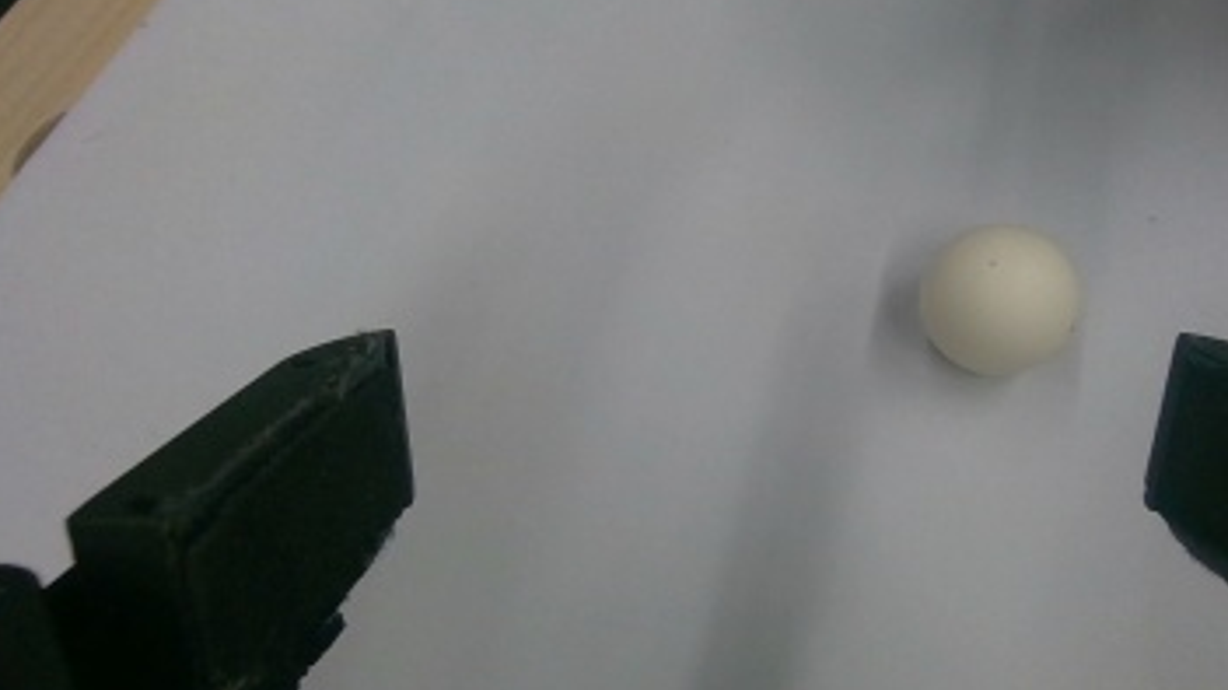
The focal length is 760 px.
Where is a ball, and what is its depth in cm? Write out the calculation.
Location: (1002, 299)
Edge pixels: (921, 299), (1079, 299)
Apparent size = 1079 - 921 = 158 px
True size ≈ 3.8 cm
Distance from the camera = focal length · true size / apparent size = 760 · 3.8 / 158 = 18.3 cm
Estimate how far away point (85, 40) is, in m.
0.319
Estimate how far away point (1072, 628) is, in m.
0.182
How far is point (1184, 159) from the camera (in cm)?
24.1
